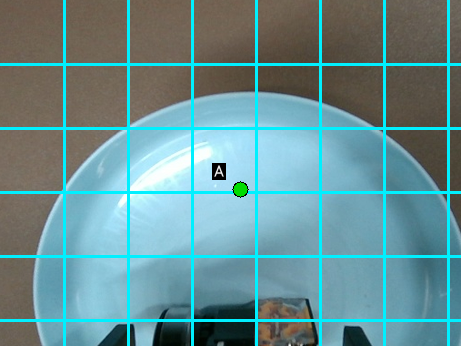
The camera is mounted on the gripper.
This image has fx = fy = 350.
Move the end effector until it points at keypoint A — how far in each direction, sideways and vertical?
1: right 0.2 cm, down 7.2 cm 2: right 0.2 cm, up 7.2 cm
2: right 0.2 cm, up 7.2 cm
